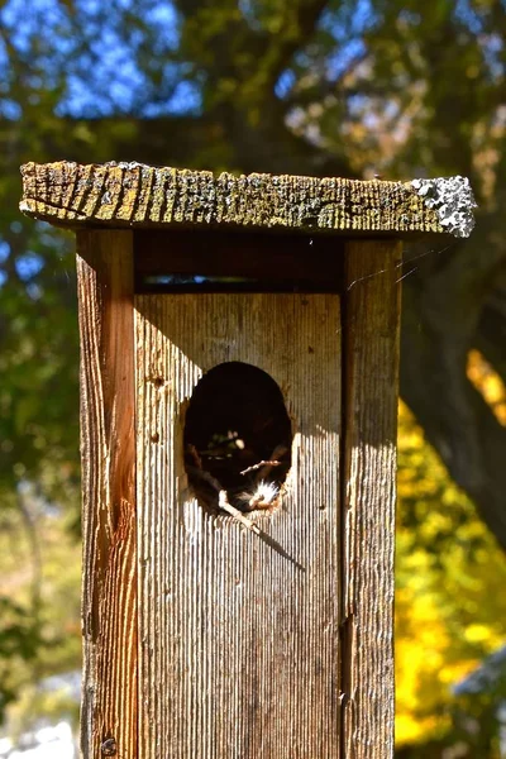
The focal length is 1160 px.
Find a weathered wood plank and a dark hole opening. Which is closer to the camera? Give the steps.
Weathered wood plank: pixel (240, 200), depth ≈ 42.3 cm
Dark hole opening: pixel (237, 438), depth ≈ 57.8 cm
Comparison: 42.3 < 57.8
Answer: weathered wood plank
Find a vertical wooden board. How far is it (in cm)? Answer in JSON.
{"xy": [370, 499], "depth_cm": 47.6}
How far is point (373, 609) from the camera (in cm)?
47.7
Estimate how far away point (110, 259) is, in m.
0.446
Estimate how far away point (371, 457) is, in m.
0.475
